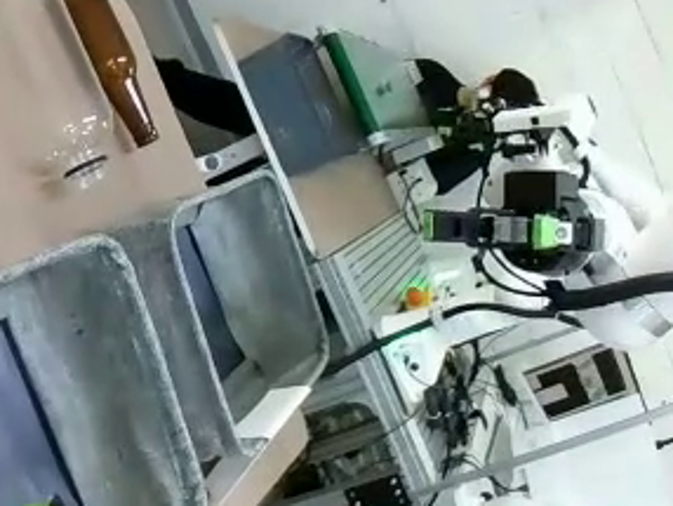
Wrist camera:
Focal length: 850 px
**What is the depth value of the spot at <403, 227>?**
8.7 ft

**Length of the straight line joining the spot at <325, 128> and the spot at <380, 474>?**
2.9 ft

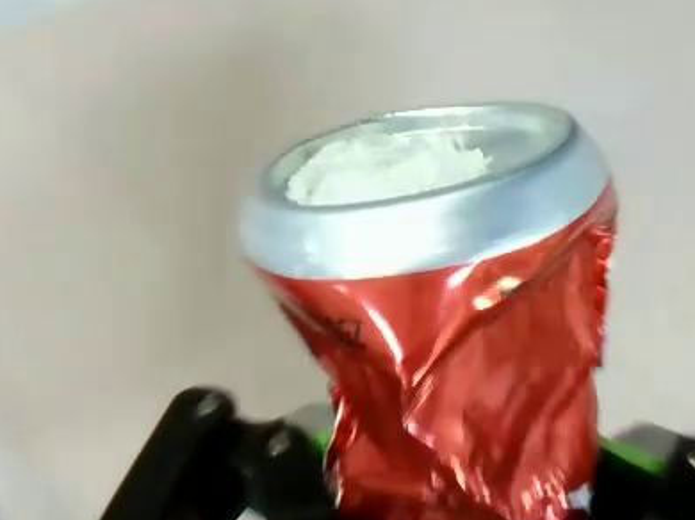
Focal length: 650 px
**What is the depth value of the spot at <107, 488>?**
0.9 ft

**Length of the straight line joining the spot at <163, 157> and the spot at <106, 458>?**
0.4 ft

